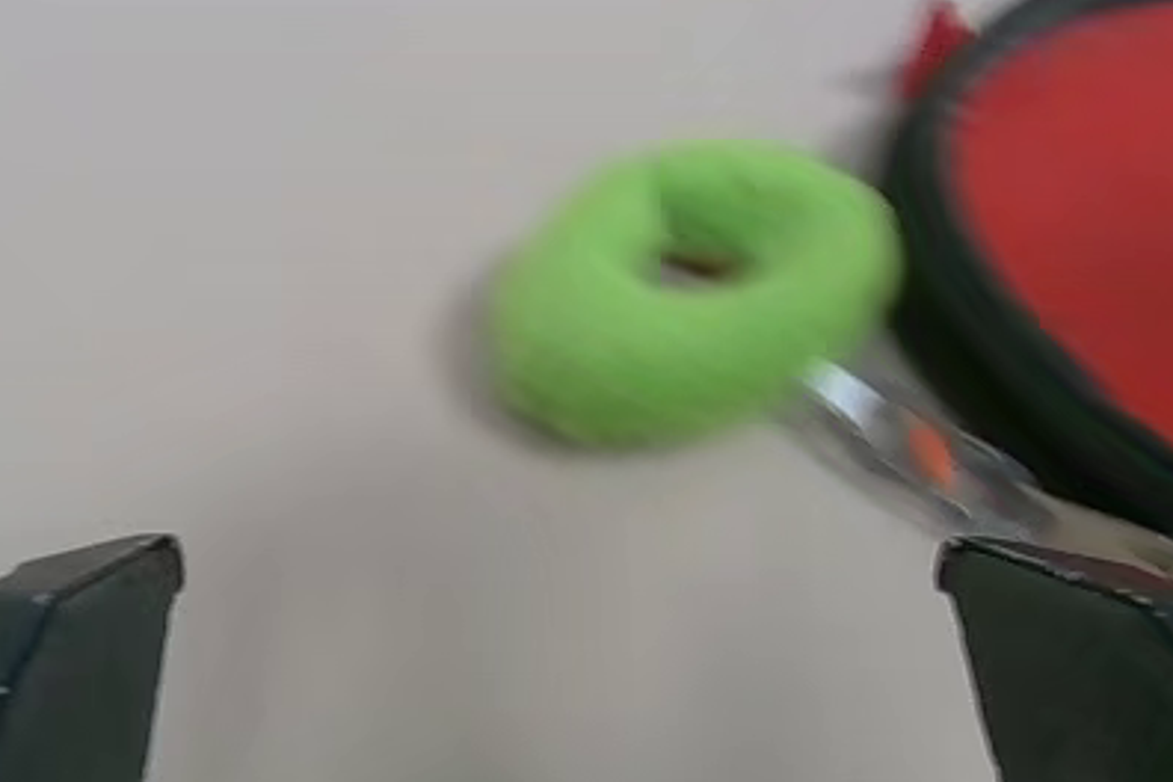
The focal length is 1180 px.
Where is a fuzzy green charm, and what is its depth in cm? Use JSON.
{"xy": [620, 353], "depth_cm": 18.8}
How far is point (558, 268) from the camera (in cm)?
19.8
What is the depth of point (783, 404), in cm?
20.2
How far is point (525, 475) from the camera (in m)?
0.20
